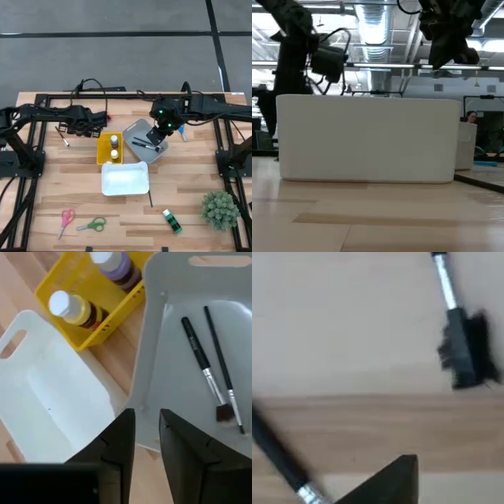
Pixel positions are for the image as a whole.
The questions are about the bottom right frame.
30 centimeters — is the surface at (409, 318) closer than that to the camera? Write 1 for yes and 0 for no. 1
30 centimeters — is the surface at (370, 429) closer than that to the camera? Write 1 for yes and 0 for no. 1
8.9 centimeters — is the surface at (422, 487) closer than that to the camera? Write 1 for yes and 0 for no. 0
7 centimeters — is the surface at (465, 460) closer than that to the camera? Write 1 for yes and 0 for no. 0
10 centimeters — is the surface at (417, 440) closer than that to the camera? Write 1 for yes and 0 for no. 0
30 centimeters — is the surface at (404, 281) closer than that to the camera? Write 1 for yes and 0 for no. 1
